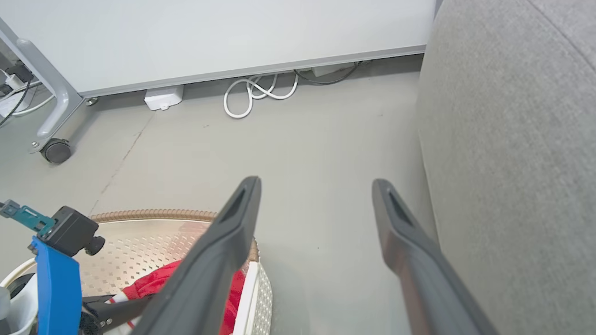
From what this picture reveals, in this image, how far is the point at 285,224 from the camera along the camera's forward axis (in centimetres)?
49.5

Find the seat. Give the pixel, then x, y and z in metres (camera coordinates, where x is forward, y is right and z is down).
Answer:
(558, 168), at (0.126, 0.128, 0.000)

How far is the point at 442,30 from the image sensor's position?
0.291m

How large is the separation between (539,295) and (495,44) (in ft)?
0.562

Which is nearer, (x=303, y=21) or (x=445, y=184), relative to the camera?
(x=445, y=184)

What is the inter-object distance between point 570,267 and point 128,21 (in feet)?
2.618

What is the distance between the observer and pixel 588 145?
4.55 inches

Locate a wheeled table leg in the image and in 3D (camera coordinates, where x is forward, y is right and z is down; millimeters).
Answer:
[58, 151], at (728, -599, -40)

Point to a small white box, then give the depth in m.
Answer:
[163, 97], 0.788 m

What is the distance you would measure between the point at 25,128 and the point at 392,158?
1098 millimetres

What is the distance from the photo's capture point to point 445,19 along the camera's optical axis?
11.26 inches

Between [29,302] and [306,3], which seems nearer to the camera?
[29,302]

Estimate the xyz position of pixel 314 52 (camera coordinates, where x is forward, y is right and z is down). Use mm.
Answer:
(652, 37, -265)

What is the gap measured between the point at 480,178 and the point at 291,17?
0.535 m

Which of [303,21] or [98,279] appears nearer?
[98,279]

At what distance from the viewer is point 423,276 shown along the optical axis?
2.50 inches

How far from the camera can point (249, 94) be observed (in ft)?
2.470

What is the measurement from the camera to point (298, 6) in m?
0.576

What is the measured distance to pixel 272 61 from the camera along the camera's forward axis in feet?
2.230

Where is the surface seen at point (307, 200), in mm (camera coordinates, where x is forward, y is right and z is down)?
(517, 18, 61)

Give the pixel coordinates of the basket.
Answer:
(153, 214)
